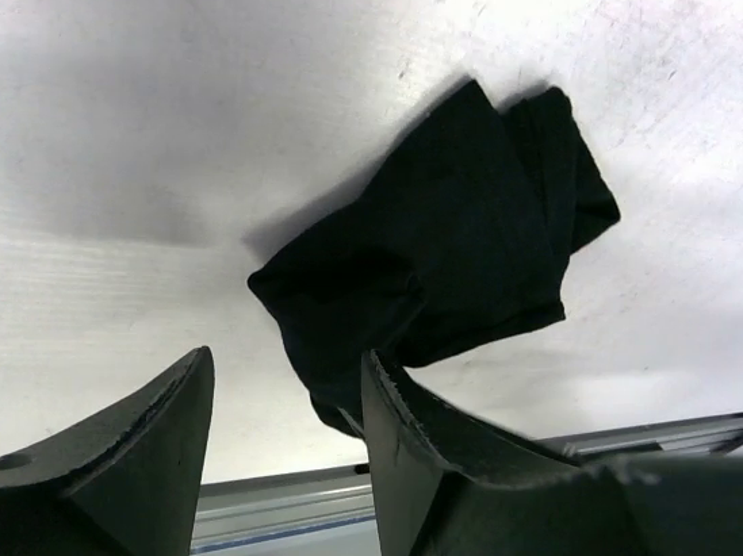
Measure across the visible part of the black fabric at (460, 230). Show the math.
Physical size ≈ 12.8 cm
Edges: (280, 330), (591, 159)
Size in the image = √((591 - 280)² + (330 - 159)²) = 355 px
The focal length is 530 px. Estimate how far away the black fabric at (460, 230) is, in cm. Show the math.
Distance = focal length × physical size / size in the image = 530 × 12.8 / 355 = 19.1 cm
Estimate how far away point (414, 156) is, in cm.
16.8
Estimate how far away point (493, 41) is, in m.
0.15
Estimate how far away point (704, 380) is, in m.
0.46
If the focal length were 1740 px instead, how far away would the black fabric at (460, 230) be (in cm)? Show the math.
Distance = focal length × physical size / size in the image = 1740 × 12.8 / 355 = 62.7 cm
